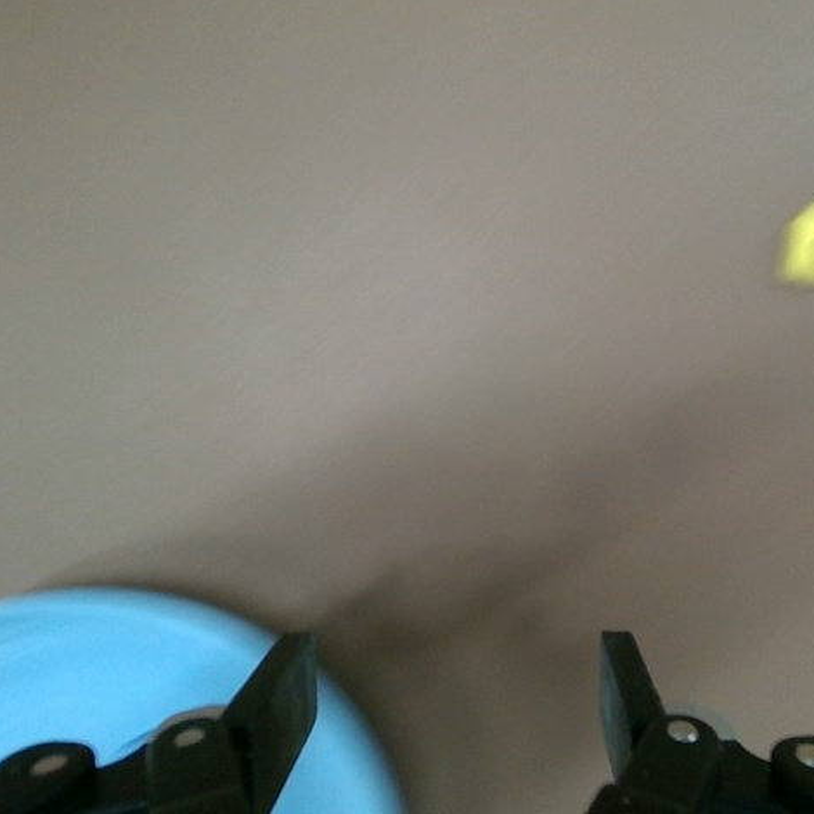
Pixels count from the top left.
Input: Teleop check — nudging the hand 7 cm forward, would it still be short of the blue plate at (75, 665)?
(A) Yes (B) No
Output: B
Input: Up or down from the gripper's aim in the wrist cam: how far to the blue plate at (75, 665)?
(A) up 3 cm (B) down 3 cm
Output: B
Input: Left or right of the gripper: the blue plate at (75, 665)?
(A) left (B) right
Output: A
